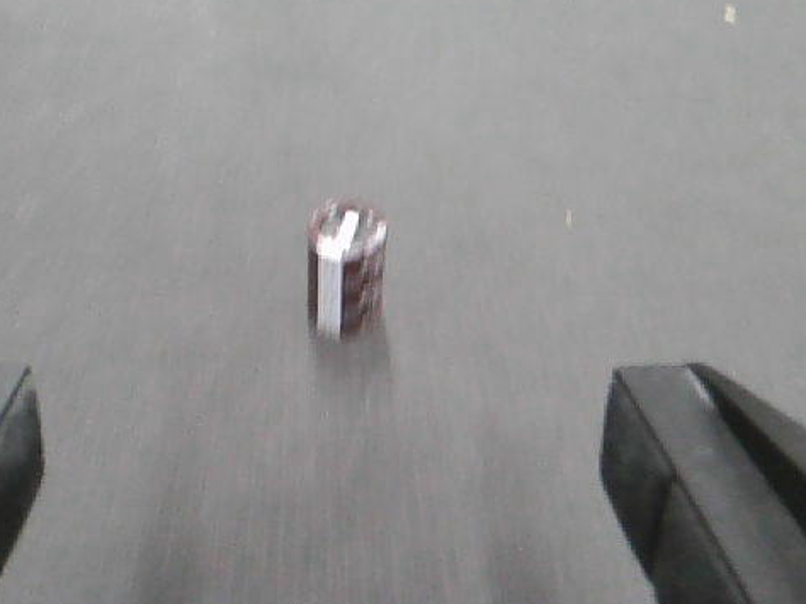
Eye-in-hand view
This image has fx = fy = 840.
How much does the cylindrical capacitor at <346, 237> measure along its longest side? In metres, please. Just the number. 0.051
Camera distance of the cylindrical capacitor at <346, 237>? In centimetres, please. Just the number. 30.7
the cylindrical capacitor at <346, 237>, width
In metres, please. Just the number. 0.027
